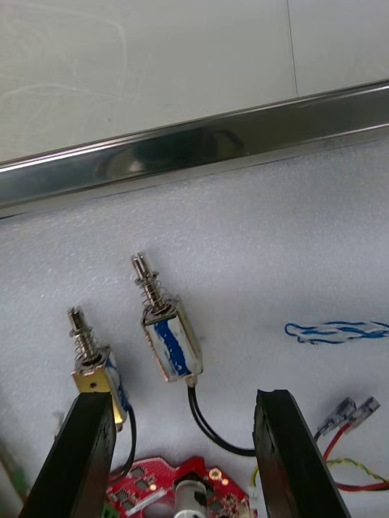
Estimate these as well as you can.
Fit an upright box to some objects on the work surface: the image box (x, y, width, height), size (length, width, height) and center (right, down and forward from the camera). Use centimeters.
wire spade connector: [131, 253, 72, 133], [6.5, 1.7, 1.5], [-1.0, 2.9, 13.0] cm
wire spade connector: [67, 307, 62, 124], [5.1, 1.5, 1.7], [-4.1, 4.5, 13.2] cm

